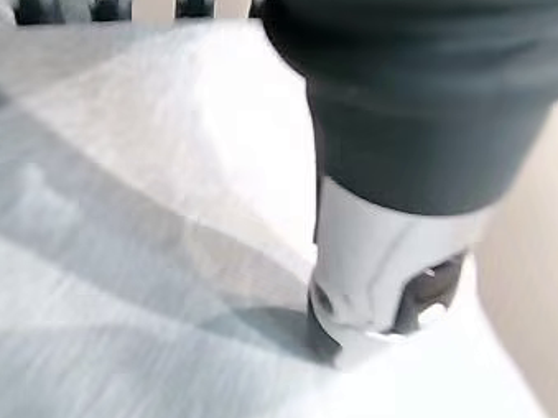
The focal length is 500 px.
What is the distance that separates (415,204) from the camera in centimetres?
8.3

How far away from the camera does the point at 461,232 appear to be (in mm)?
89

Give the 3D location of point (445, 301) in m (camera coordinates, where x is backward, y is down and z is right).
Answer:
(-0.108, 0.018, 0.032)

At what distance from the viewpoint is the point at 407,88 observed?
0.179 ft

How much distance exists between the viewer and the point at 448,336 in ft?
0.43

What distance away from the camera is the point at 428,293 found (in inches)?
4.13

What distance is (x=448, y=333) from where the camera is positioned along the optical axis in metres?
0.13

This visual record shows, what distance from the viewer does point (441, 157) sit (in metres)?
0.07

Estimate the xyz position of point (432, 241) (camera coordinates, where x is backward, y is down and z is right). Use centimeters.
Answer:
(-9.2, 0.5, 2.6)

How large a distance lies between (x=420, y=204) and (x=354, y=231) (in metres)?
0.02

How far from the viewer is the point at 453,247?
9.4 centimetres

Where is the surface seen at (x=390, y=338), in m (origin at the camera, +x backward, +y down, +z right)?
(-0.112, 0.026, 0.022)

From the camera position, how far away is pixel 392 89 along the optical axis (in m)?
0.06
